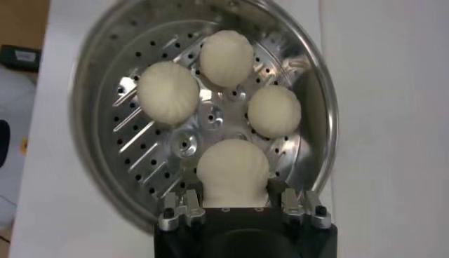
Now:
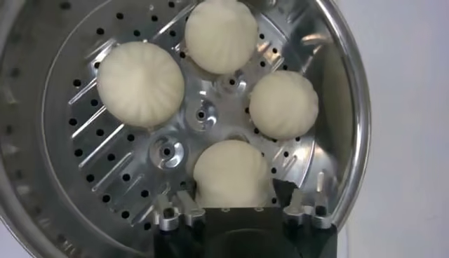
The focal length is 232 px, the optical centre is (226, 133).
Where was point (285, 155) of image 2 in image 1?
[276, 151]
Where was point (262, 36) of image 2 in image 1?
[257, 60]
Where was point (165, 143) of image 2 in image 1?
[183, 137]
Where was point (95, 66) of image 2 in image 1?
[135, 79]
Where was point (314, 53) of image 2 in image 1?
[298, 72]
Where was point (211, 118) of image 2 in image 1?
[219, 119]
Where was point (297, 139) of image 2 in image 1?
[286, 138]
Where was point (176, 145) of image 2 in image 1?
[191, 139]
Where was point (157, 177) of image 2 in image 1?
[177, 163]
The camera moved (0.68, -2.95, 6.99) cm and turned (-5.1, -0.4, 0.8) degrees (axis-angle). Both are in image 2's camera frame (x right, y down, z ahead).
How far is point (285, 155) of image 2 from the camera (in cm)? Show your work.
In image 1: (276, 151)
Lens distortion: small
Corrected for the turn = (276, 151) rotated by (5.1, 0.4, -0.8) degrees = (278, 130)
Parallax in y = 130 − 155 = -25 px
Pixels from centre = 130 − 133 = -3 px
Depth = (focal length × move down − pixels from centre × move ahead) ÷ parallax = (232 × (-2.95) − (-3) × 6.99) ÷ (-25) = (-684.4 − (-20.97)) ÷ (-25) = -663.43 ÷ (-25) = 26.5 cm
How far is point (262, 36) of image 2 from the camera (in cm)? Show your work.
In image 1: (257, 60)
Lens distortion: small
Corrected for the turn = (257, 60) rotated by (5.1, 0.4, -0.8) degrees = (259, 36)
Parallax in x = 259 − 262 = -3 px, too small to triangulate
Depth ≈ 27.2 cm
